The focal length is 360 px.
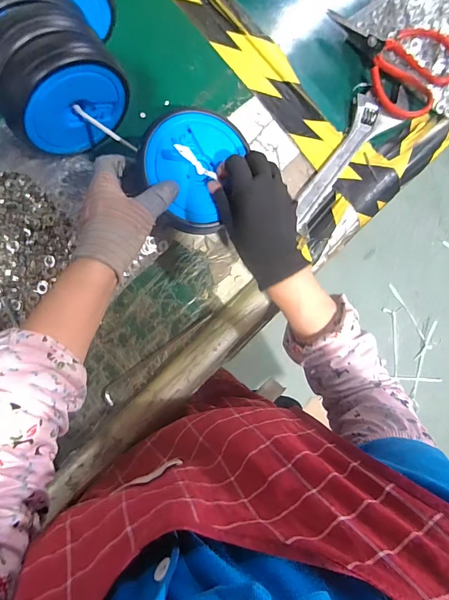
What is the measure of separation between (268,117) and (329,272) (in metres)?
0.913

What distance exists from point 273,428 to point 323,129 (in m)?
0.421

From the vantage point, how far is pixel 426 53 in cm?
49.0

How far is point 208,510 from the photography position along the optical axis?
0.781 feet

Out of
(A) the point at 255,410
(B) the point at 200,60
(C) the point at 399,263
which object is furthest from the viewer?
(C) the point at 399,263

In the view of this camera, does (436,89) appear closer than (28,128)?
No

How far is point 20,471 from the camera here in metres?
0.306

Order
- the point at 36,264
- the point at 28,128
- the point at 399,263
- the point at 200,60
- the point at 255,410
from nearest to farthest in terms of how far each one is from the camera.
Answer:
1. the point at 255,410
2. the point at 28,128
3. the point at 36,264
4. the point at 200,60
5. the point at 399,263

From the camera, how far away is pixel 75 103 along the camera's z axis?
1.380 feet

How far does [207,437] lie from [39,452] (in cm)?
14.7

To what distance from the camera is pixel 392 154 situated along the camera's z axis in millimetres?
500

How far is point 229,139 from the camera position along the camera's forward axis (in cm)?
42.4

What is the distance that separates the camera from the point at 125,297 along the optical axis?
48.6 centimetres

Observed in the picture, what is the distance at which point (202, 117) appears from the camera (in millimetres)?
419

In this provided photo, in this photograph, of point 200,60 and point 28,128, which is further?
point 200,60

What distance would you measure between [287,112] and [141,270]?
0.999 ft

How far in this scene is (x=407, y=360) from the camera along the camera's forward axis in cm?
117.1

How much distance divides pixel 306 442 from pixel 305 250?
0.274 meters

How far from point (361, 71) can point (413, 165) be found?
0.515 feet

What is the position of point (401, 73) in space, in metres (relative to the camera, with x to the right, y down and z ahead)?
(0.252, -0.315, 0.495)

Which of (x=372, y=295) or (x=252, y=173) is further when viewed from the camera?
(x=372, y=295)

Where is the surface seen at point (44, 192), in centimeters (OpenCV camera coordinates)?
(-20.9, -12.5, 45.9)

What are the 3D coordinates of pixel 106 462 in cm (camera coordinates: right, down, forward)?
(-14.1, 20.2, 44.8)
